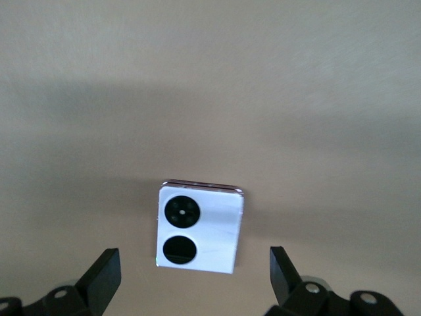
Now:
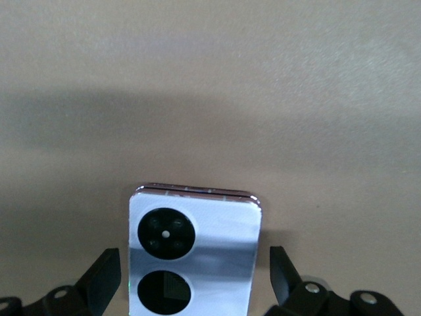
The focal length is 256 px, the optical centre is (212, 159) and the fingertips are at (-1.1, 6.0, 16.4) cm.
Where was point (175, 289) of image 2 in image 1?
[186, 247]
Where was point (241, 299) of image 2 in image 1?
[229, 255]
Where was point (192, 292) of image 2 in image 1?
[197, 249]
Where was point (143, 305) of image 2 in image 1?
[166, 257]
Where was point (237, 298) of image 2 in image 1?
[226, 254]
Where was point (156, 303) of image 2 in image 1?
[174, 256]
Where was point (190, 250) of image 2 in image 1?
[197, 222]
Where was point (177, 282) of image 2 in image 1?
[188, 242]
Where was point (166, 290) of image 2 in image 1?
[181, 248]
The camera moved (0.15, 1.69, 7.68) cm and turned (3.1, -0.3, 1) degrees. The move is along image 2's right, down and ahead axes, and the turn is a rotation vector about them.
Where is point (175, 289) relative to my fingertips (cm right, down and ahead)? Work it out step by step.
Same point in image 1: (186, 247)
Lens distortion: small
Without the rotation = (186, 247) rotated by (-3.1, 0.3, -1) degrees = (189, 263)
Disparity in y = 263 - 289 = -26 px
Pixels from centre = 263 - 159 = 104 px
Depth = (focal length * move down - pixels from centre * move ahead) / disparity = (256 * 1.69 - 104 * 7.68) / (-26) = (432.64 - 798.72) / (-26) = -366.08 / (-26) = 14.1 cm
Right of the camera ≈ -2.1 cm
Down from the camera ≈ 7.3 cm
From the fingertips = (right, down, depth) - fingertips = (-2.1, 7.3, 14.1) - (-1.1, 6.0, 16.4) = (-1.0, 1.3, -2.3) cm
If I closed now, would that point be between the fingertips? maybe
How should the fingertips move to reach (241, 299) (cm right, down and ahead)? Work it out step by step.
Same point in image 1: (229, 255)
Lens distortion: small
Without the rotation = (229, 255) rotated by (-3.1, 0.3, -1) degrees = (233, 271)
Disparity in y = 271 - 299 = -28 px
Pixels from centre = 271 - 159 = 112 px
Depth = (focal length * move down - pixels from centre * move ahead) / disparity = (256 * 1.69 - 112 * 7.68) / (-28) = (432.64 - 860.16) / (-28) = -427.52 / (-28) = 15.3 cm
Right of the camera = (x - centre x) * depth / focal length = (241 - 212) * 15.3 / 256 = 1.7 cm
Down from the camera = (y - centre y) * depth / focal length = (299 - 159) * 15.3 / 256 = 8.4 cm
From the fingertips = (right, down, depth) - fingertips = (1.7, 8.4, 15.3) - (-1.1, 6.0, 16.4) = (2.8, 2.4, -1.1) cm
If I closed now, would that point be between the fingertips? no
